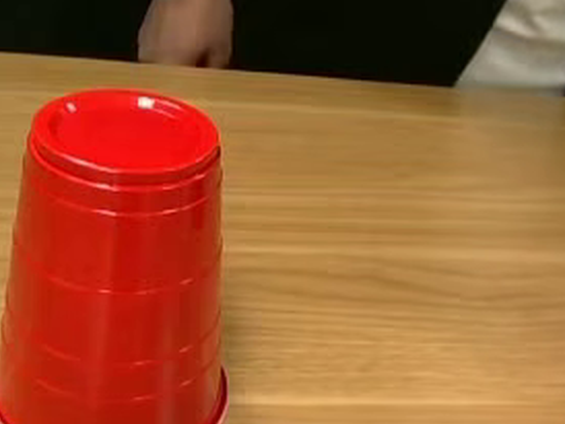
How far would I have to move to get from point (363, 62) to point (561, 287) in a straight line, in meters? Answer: 0.300 m
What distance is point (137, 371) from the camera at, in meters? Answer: 0.256 m
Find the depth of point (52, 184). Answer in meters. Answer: 0.235 m
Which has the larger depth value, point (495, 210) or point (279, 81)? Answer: point (279, 81)
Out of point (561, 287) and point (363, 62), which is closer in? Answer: point (561, 287)
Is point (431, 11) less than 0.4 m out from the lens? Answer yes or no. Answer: no
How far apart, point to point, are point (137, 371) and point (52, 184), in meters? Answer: 0.067 m
